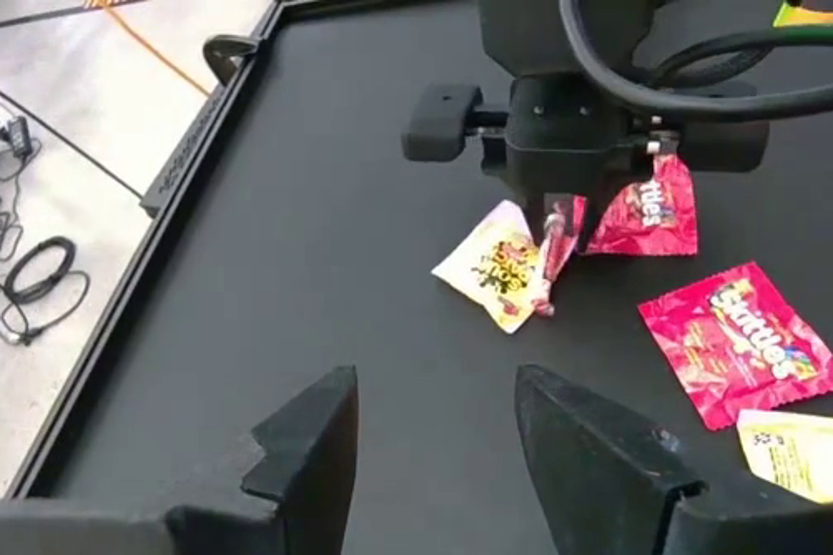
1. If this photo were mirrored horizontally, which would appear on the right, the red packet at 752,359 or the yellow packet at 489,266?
The yellow packet.
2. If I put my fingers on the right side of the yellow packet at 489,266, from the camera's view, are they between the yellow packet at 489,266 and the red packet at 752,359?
Yes.
